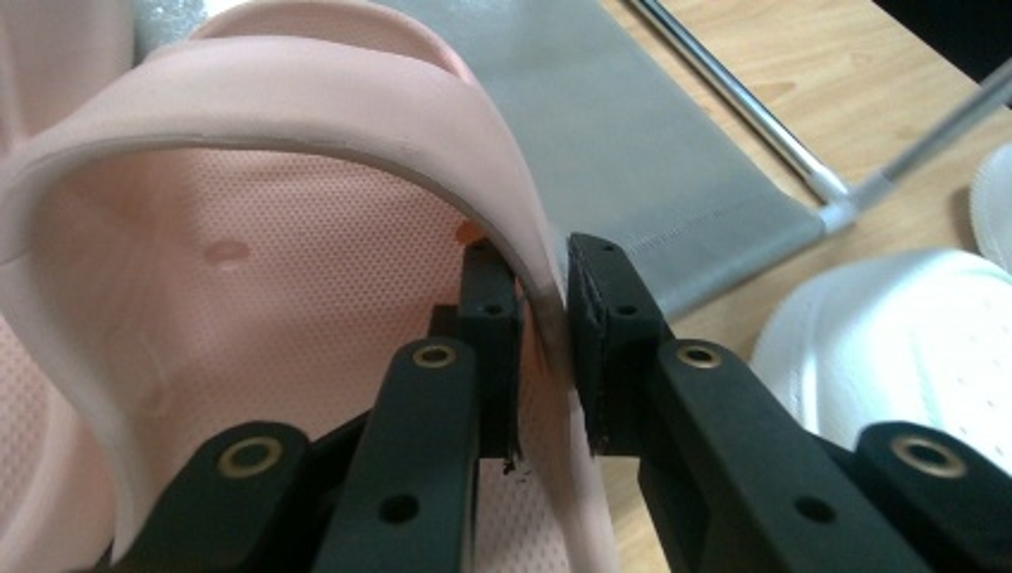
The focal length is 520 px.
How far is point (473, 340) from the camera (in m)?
0.08
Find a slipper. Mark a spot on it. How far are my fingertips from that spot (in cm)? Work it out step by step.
Where the fingertips would meet: at (552, 295), depth ≈ 11.2 cm
Slipper: at (239, 211), depth ≈ 13.3 cm
Ahead = object depth - fingertip depth = 13.3 - 11.2 = 2.1 cm
Right of the fingertips ≈ -7.8 cm
Down from the fingertips ≈ -2.1 cm
Distance = sqrt(ahead^2 + right^2 + down^2) = sqrt(2.1^2 + (-7.8)^2 + (-2.1)^2) = 8.3 cm
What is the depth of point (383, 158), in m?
0.07
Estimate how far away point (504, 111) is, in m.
0.22
